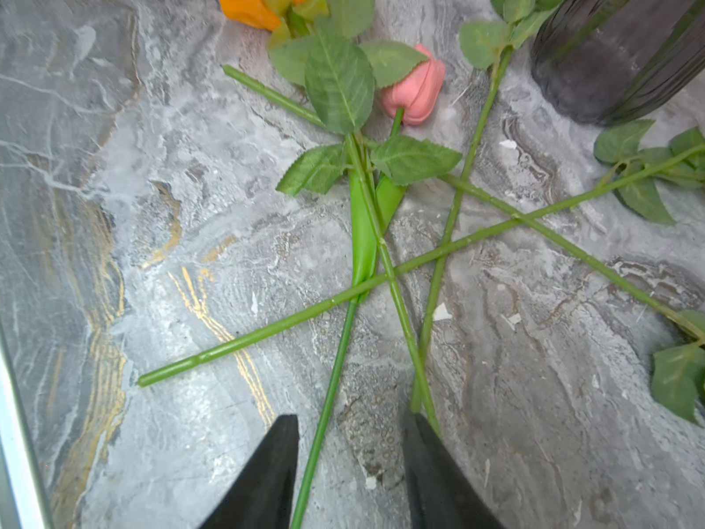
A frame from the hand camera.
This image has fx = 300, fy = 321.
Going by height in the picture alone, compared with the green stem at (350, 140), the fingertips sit lower.
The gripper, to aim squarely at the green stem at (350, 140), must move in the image up.
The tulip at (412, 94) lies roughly 7.1 inches from the fingertips.
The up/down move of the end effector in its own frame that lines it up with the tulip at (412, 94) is 3.6 inches up.
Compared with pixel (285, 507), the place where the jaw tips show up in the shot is higher.
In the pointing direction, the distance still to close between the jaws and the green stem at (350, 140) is 5.2 inches.
